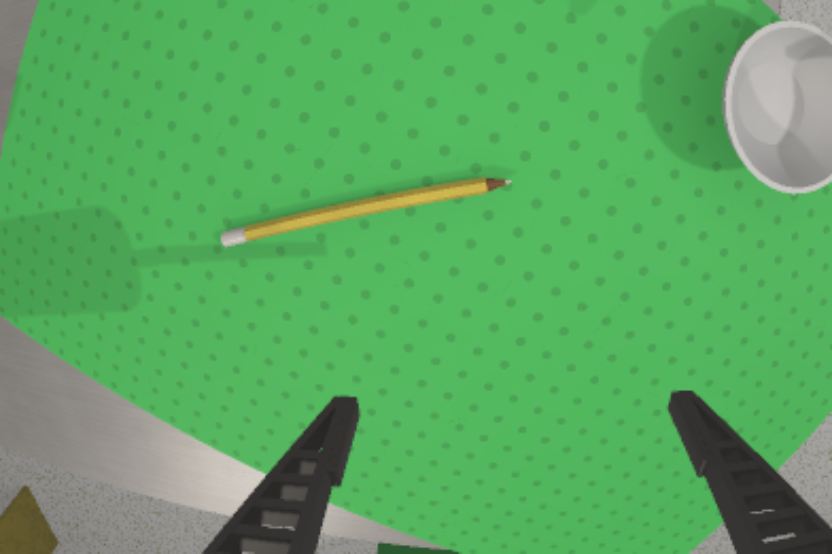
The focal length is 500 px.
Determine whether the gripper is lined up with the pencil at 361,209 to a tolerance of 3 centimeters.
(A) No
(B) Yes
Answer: (A) No
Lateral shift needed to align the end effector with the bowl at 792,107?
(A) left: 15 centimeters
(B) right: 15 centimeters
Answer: (B) right: 15 centimeters
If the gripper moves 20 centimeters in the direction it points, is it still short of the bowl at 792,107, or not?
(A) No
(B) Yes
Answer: (A) No
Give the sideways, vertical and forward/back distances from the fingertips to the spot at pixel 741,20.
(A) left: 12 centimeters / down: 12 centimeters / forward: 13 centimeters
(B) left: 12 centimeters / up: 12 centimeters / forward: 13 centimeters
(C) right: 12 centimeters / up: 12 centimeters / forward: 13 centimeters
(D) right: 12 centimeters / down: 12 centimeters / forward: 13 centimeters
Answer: (C) right: 12 centimeters / up: 12 centimeters / forward: 13 centimeters
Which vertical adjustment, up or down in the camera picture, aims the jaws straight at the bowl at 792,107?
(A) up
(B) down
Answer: (A) up
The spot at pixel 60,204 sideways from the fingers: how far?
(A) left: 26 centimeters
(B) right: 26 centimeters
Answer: (A) left: 26 centimeters
